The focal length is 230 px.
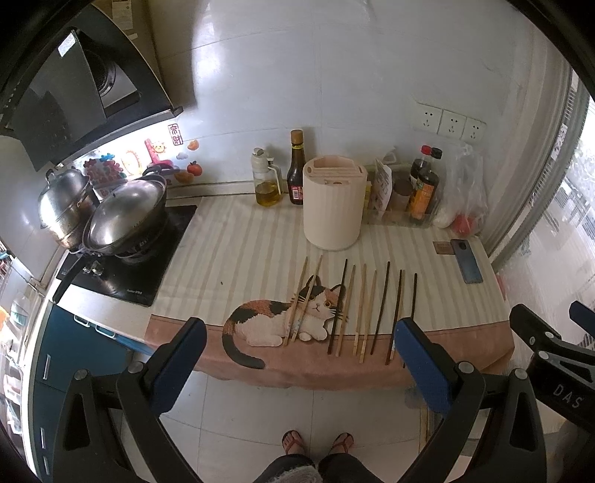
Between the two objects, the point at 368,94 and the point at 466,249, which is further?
the point at 466,249

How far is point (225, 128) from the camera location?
0.602 m

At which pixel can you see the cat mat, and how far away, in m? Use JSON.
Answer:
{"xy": [260, 319], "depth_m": 0.497}

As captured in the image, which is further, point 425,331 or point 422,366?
point 425,331

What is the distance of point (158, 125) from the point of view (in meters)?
0.573

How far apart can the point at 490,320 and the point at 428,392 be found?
601mm

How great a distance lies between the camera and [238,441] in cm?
87.1

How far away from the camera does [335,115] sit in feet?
1.821

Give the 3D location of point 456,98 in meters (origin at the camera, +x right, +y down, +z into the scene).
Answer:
(0.455, -0.450, 0.431)

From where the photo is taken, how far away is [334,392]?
103.0 centimetres

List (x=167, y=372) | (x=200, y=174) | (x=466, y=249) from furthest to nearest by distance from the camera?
(x=200, y=174) > (x=466, y=249) > (x=167, y=372)

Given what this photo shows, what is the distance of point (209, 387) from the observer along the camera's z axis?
105.9 centimetres

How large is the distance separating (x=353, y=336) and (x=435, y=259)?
33.7cm

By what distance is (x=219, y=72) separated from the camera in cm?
45.5

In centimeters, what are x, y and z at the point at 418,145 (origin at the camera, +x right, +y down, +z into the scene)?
(36.9, -33.4, 58.5)

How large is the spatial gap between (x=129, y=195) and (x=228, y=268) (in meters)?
0.422

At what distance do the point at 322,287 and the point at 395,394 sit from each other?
37.20 inches

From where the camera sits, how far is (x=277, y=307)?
514 mm
